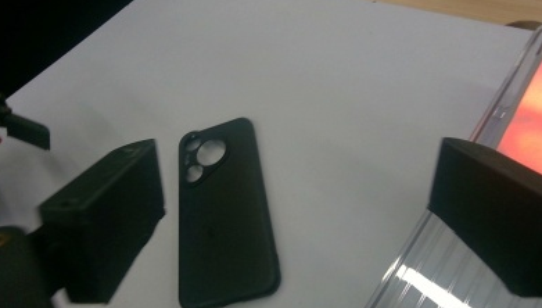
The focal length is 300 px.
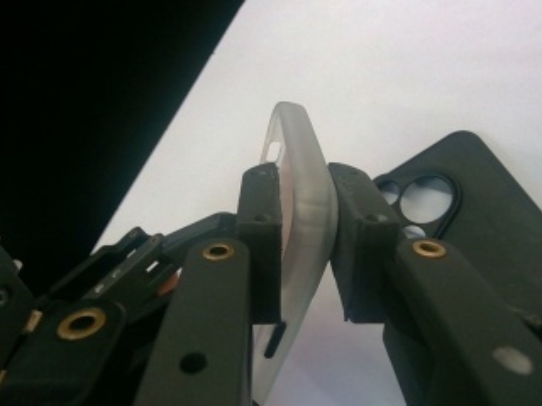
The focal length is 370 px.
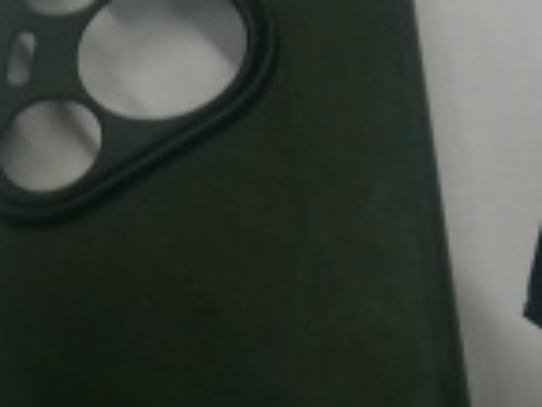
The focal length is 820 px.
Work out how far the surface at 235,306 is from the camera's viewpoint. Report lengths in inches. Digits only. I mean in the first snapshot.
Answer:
8.4
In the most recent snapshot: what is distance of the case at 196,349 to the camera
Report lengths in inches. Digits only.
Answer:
4.5
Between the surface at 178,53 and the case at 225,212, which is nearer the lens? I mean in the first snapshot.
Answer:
case at 225,212
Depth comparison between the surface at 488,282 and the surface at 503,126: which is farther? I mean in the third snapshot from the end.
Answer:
surface at 503,126
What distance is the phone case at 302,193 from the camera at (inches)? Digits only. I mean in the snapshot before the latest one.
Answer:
3.6
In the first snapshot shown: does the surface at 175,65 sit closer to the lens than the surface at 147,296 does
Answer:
no
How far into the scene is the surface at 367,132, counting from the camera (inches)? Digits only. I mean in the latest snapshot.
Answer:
5.0
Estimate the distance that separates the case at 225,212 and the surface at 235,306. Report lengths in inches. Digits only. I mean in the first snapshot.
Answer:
2.7
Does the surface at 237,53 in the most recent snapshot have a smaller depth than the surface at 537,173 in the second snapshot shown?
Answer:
yes
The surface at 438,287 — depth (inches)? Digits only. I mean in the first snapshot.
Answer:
7.2
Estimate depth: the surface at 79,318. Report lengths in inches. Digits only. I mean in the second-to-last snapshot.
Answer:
2.5
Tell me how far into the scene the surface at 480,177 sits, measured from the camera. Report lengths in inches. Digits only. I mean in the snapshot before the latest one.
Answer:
7.6
